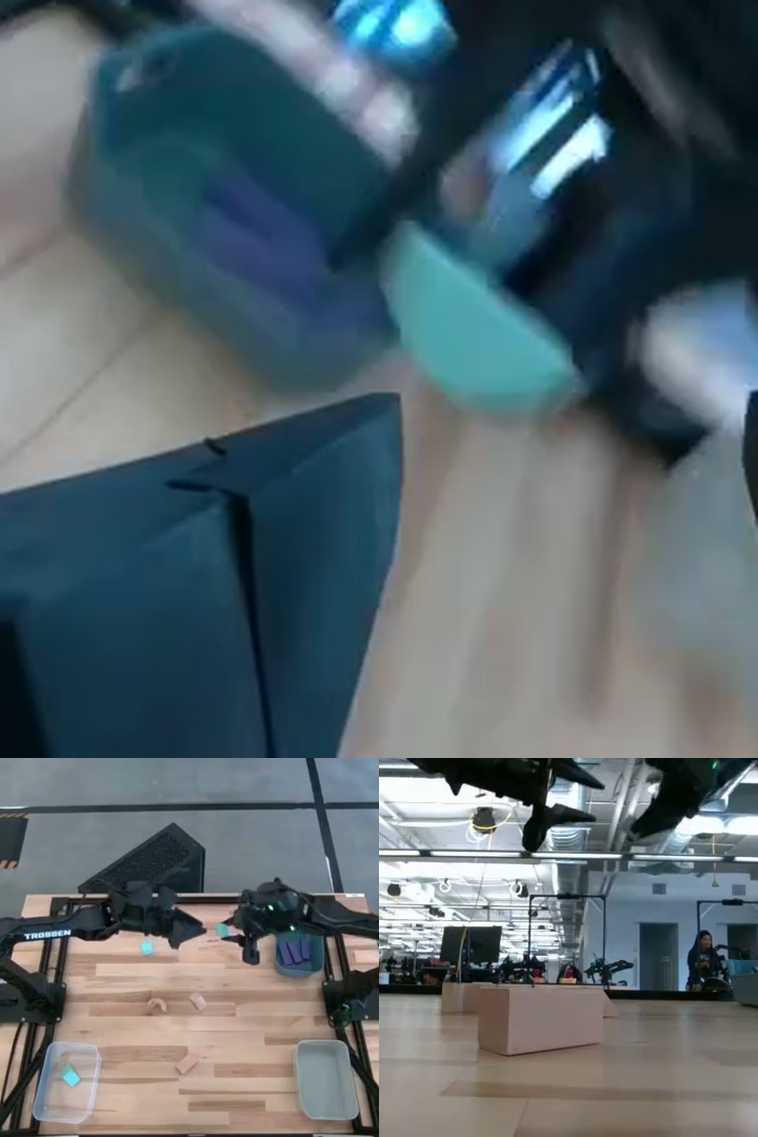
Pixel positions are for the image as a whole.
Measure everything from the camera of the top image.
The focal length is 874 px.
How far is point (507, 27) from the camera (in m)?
0.184
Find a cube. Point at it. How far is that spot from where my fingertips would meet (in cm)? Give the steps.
Where the fingertips would meet: pixel (575, 435), depth ≈ 11.0 cm
Cube: pixel (473, 329), depth ≈ 16.5 cm
Forward = object depth − fingertip depth = 16.5 − 11.0 = 5.5 cm
Right of the fingertips ≈ -1.4 cm
Down from the fingertips ≈ -1.0 cm
Total distance = √(forward² + right² + down²) = √(5.5² + (-1.4)² + (-1.0)²) = 5.8 cm
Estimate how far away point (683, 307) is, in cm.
18.4
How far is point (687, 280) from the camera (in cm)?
18.3
